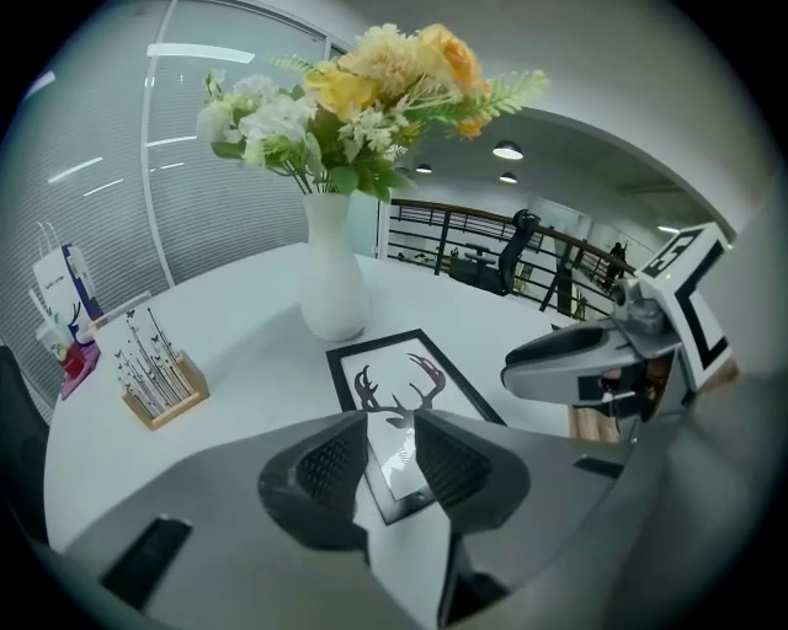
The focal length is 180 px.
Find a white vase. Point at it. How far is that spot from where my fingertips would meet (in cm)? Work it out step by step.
Where the fingertips would meet: pixel (406, 402), depth ≈ 11.0 cm
White vase: pixel (335, 277), depth ≈ 22.1 cm
Ahead = object depth − fingertip depth = 22.1 − 11.0 = 11.1 cm
Right of the fingertips ≈ -8.0 cm
Down from the fingertips ≈ -10.2 cm
Straight-line distance = √(ahead² + right² + down²) = √(11.1² + (-8.0)² + (-10.2)²) = 17.1 cm
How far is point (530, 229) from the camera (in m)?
1.177
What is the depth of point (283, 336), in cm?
27.6
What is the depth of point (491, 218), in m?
1.752
